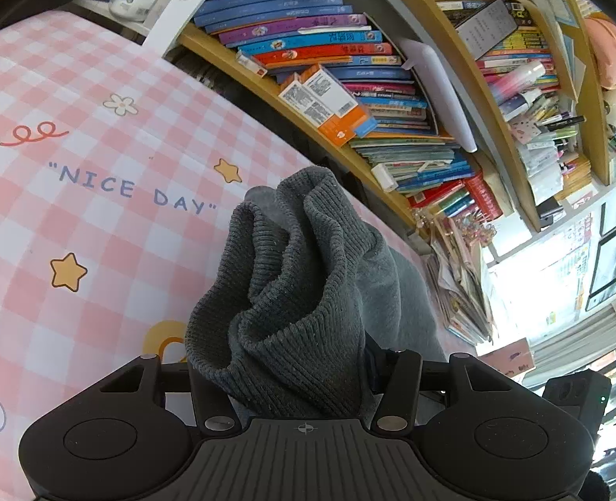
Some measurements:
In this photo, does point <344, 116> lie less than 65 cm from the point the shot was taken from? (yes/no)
Yes.
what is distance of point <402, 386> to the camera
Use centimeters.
7.5 cm or so.
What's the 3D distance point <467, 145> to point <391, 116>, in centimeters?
Just about 15.6 cm.
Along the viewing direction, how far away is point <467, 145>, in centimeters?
About 43.2 cm from the camera.
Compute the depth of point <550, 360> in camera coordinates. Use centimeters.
I'd estimate 243.4 cm.
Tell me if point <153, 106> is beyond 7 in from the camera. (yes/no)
Yes.
